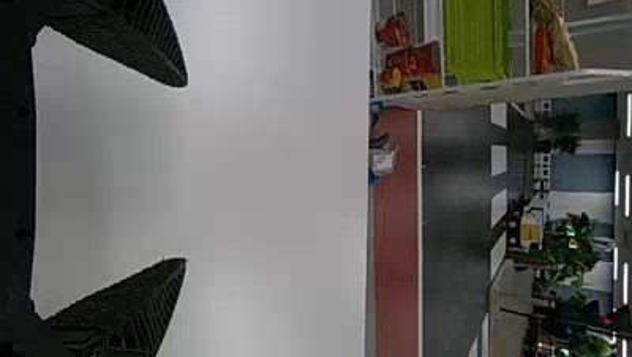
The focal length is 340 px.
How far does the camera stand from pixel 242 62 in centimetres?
27.8

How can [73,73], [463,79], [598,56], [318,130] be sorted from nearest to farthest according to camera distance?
[73,73]
[318,130]
[463,79]
[598,56]

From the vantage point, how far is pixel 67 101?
0.596 feet

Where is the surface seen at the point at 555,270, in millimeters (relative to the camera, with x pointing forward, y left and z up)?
(7495, -5339, -2063)

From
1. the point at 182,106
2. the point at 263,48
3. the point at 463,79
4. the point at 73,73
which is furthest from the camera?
the point at 463,79

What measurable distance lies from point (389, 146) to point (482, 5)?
103.4 centimetres

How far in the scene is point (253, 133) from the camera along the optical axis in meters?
0.29

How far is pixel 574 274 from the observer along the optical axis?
23.829 feet

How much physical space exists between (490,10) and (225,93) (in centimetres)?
122.2

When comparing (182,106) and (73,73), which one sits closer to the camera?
(73,73)

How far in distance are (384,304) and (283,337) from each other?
7.811 ft

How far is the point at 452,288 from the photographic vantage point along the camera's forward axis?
12.761 feet

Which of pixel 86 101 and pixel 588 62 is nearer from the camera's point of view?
pixel 86 101

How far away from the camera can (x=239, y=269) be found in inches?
11.16

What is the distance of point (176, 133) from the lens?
0.23 metres

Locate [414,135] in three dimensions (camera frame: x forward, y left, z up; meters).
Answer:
(2.932, -0.853, 0.376)

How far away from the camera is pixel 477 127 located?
4.93m

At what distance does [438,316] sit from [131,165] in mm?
3818

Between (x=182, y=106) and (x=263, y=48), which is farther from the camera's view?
(x=263, y=48)

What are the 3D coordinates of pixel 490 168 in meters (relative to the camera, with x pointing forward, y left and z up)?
(5.761, -2.982, 0.177)

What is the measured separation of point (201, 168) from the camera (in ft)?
0.82

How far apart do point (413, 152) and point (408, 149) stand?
0.343ft

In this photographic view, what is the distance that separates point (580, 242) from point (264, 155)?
9545 mm
